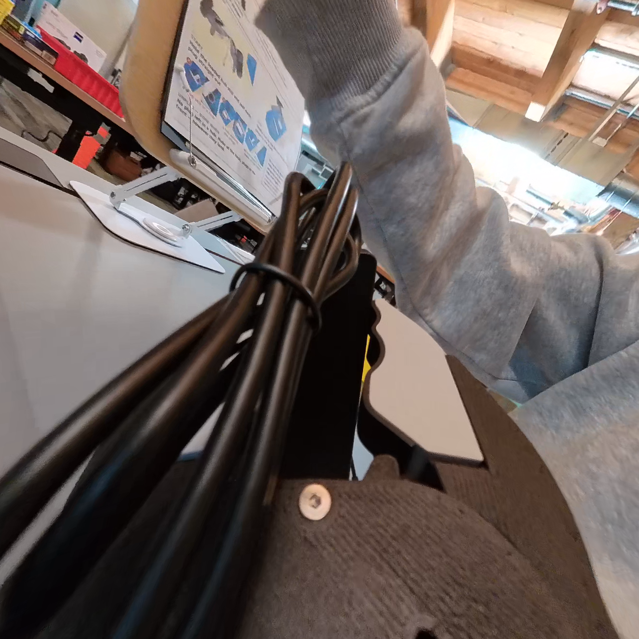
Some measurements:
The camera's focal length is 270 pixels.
In this picture, how far from the camera is point column 468, row 73? I need it in centimeters. Format: JSON
Answer:
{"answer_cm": 296.0}
From the viewpoint of this shot, is the hub at pixel column 328, row 373 under 30 centimeters away? Format: JSON
Answer:
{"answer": true}
Can you tell me which is farther away, point column 248, row 568 or point column 260, row 2? Format: JSON
Answer:
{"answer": "point column 260, row 2"}
Less than 50 centimeters between the lens and the tilted document stand at pixel column 221, row 90? Format: JSON
Answer:
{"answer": true}
Which is farther from the spot the photo was taken from, point column 65, row 39 or point column 390, row 420? Format: JSON
Answer:
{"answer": "point column 65, row 39"}
